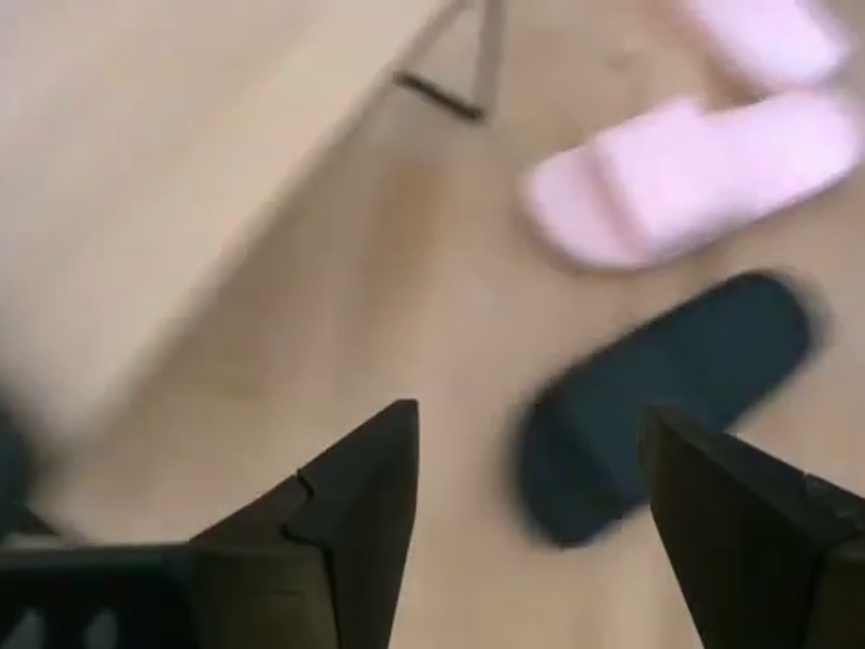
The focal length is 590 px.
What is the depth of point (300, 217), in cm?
41.2
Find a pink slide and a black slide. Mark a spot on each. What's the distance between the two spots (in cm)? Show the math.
Pink slide: pixel (687, 172), depth ≈ 37.9 cm
Black slide: pixel (716, 352), depth ≈ 37.8 cm
Gap across the image ≈ 11.9 cm
Depth gap = 37.9 − 37.8 = 0.1 cm
Straight-line distance = √(gap across the image² + depth gap²) = √(11.9² + 0.1²) = 11.9 cm
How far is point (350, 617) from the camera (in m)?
0.07
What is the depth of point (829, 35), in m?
0.45
